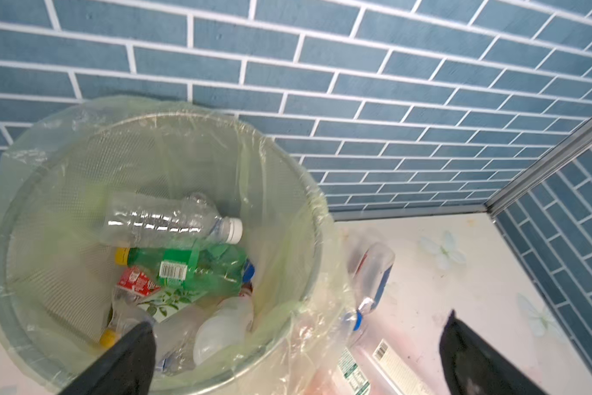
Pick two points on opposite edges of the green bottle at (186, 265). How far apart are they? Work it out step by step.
Real size ≈ 15.6 cm
Edges: (115, 259), (243, 271)
Size in the image = √((243 − 115)² + (271 − 259)²) = 129 px
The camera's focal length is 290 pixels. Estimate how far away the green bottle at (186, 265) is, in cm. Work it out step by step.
Depth = focal length × real size / size in the image = 290 × 15.6 / 129 = 35.1 cm
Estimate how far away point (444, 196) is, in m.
0.777
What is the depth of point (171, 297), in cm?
35.7
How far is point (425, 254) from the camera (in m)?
0.672
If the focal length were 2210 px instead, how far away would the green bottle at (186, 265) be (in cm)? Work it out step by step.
Depth = focal length × real size / size in the image = 2210 × 15.6 / 129 = 267.3 cm
